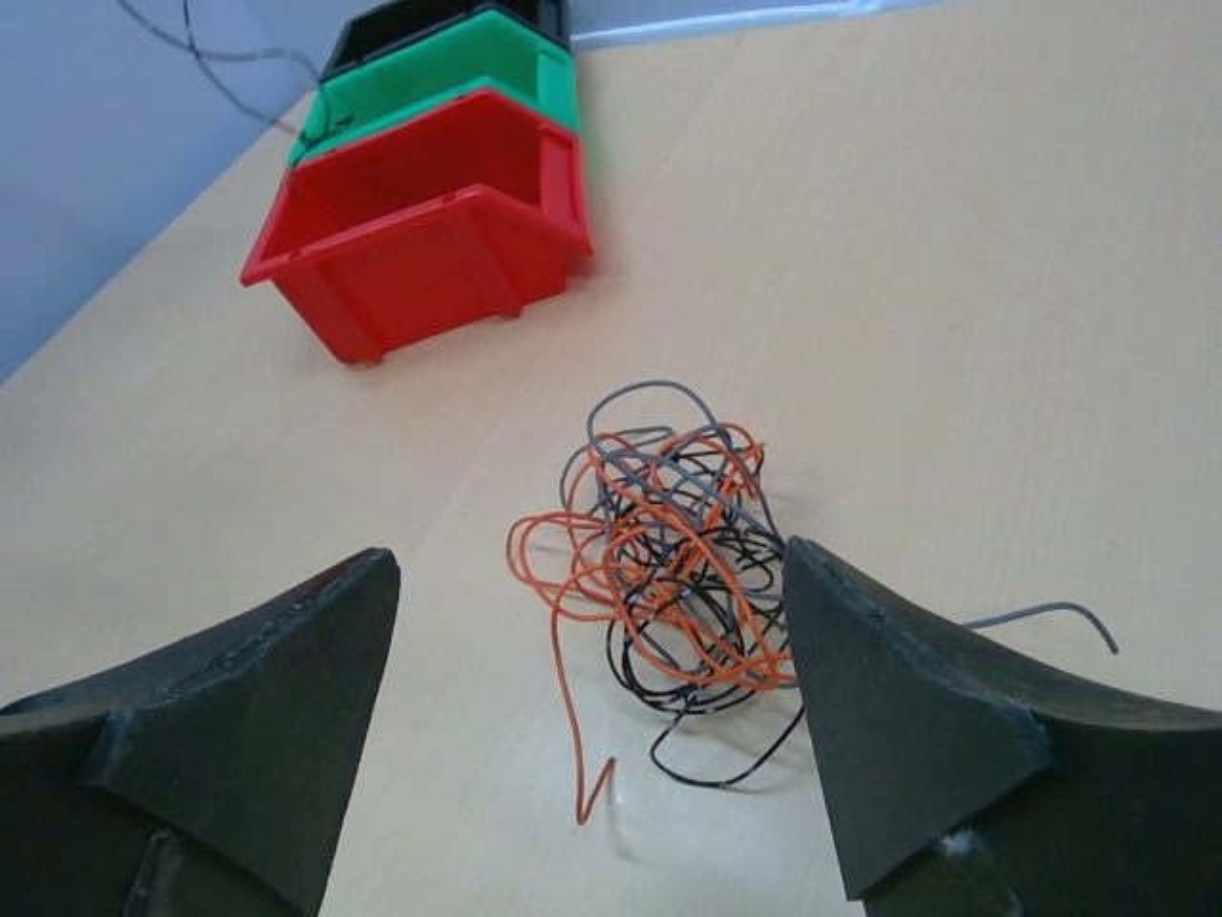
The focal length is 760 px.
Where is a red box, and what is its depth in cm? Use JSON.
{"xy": [434, 224], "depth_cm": 38.1}
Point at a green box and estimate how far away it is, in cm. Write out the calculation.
Pixel: (485, 52)
Edge pixels: (317, 95), (573, 64)
Size in pixels = sqrt((573 - 317)^2 + (95 - 64)^2) = 258 px
Real size: about 18.4 cm
Depth = focal length * real size / size in pixels = 760 * 18.4 / 258 = 54.2 cm
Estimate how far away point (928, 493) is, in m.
0.274
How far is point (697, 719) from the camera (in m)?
0.252
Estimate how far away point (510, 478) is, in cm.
35.1
